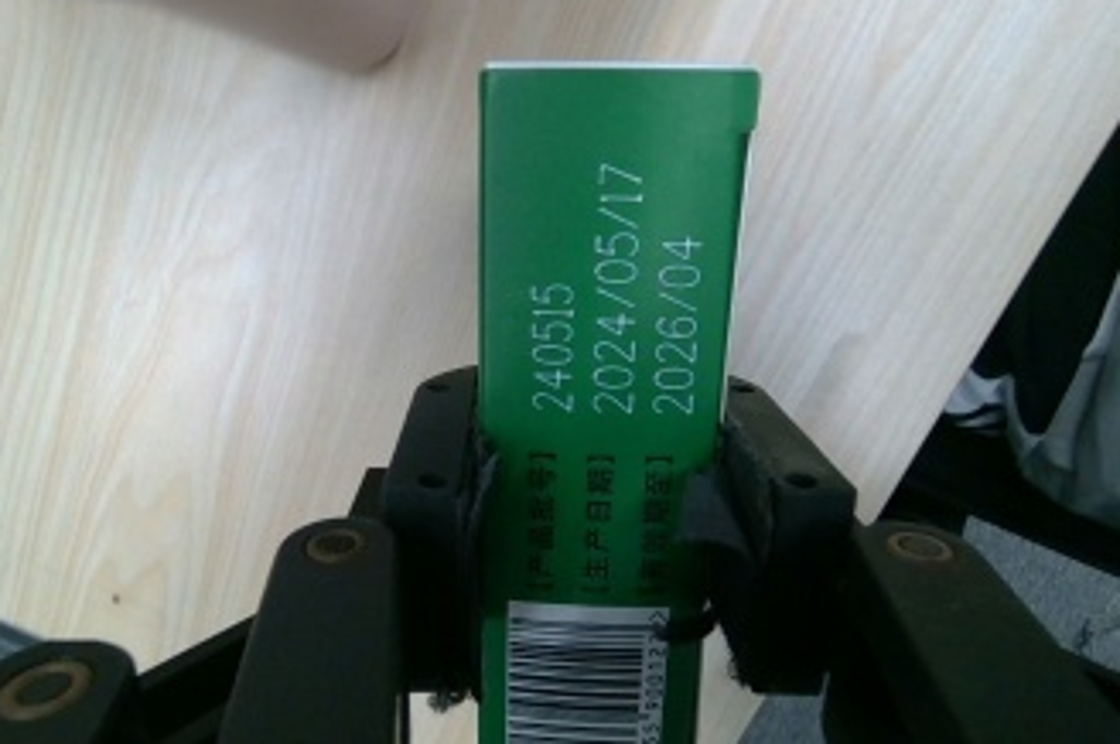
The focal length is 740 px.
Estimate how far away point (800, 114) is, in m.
0.222
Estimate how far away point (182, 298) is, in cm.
26.2
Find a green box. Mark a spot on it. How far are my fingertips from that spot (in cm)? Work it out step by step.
Where the fingertips would meet: pixel (581, 442), depth: about 11.4 cm
Green box: pixel (616, 141), depth: about 8.1 cm
Forward = object depth - fingertip depth = 8.1 - 11.4 = -3.3 cm
Right of the fingertips: about 0.1 cm
Down from the fingertips: about -3.5 cm
Total distance = sqrt(forward^2 + right^2 + down^2) = sqrt((-3.3)^2 + 0.1^2 + (-3.5)^2) = 4.8 cm
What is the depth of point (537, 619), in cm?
9.3
